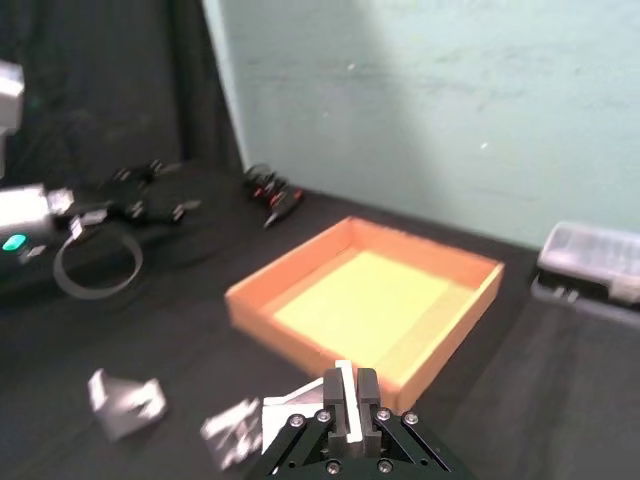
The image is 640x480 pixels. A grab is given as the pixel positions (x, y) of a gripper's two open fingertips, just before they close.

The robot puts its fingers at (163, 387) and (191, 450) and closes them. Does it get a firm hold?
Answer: No

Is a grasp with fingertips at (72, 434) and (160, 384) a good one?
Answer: Yes

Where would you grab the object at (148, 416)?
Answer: [[120, 378], [131, 442]]

